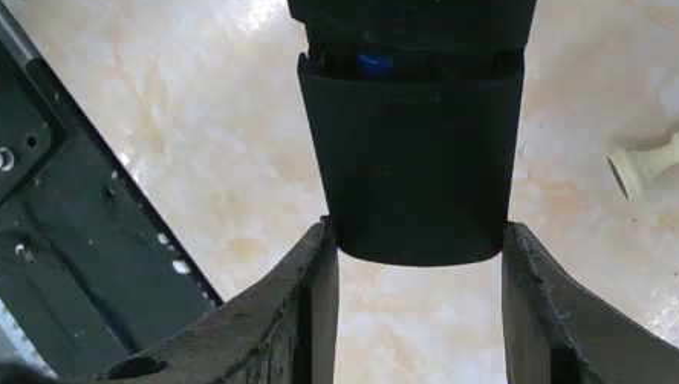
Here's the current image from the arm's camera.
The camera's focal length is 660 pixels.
### Given the spot at [34, 187] and the spot at [410, 346], return the one farther from the camera.
A) the spot at [34, 187]
B) the spot at [410, 346]
A

### What's farther from the viewpoint: the spot at [341, 172] or the spot at [614, 219]?
A) the spot at [341, 172]
B) the spot at [614, 219]
B

### Is the separation between the spot at [620, 352] and the camera under 3 centimetres?
A) No
B) Yes
A

### Tell me which of the spot at [494, 305] and the spot at [130, 42] sits nearer to the lens.
A) the spot at [494, 305]
B) the spot at [130, 42]
A

### Roughly how far is the spot at [341, 172] from the spot at [620, 352] in the actual scene?
A) 4.7 centimetres
B) 6.9 centimetres
C) 10.1 centimetres
B

